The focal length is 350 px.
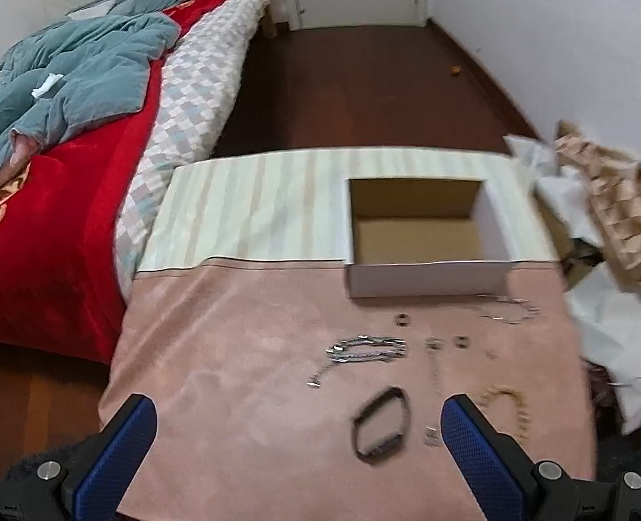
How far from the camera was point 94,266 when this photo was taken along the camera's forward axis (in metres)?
0.416

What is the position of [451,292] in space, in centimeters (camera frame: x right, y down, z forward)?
(15.0, 3.5, 37.5)

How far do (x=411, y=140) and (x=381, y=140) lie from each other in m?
0.115

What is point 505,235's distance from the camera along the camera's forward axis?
338 millimetres

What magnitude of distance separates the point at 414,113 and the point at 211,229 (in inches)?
46.04

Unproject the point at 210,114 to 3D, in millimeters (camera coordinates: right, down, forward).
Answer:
(-218, -302, 640)

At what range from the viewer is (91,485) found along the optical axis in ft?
0.181

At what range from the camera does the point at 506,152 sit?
3.865 ft

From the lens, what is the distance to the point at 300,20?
1.936 metres

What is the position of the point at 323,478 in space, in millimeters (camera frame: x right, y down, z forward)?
(5, 205, 282)

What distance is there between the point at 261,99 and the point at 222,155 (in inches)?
16.28

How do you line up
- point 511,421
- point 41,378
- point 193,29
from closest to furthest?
point 511,421, point 41,378, point 193,29

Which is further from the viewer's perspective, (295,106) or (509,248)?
(295,106)

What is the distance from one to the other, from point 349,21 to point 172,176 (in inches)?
83.89

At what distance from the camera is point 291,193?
1.551 feet

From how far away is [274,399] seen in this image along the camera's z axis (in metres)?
0.328

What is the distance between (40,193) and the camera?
47.0 centimetres

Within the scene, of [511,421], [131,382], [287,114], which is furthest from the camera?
[287,114]

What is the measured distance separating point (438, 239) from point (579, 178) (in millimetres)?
686

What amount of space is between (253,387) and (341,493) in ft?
0.463

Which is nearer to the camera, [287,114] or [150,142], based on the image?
[150,142]

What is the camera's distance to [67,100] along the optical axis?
55.4 cm

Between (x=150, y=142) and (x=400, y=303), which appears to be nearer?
(x=400, y=303)
